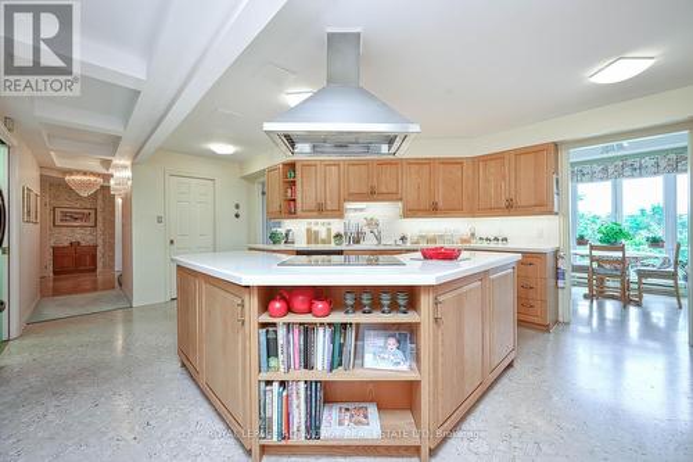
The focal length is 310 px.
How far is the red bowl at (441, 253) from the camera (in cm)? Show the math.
Edge pixels: (420, 253), (461, 253)
Physical span ≈ 28.8 cm
Span in pixels = 461 - 420 = 41 px
Depth = focal length · physical span / span in pixels = 310 · 28.8 / 41 = 217.8 cm
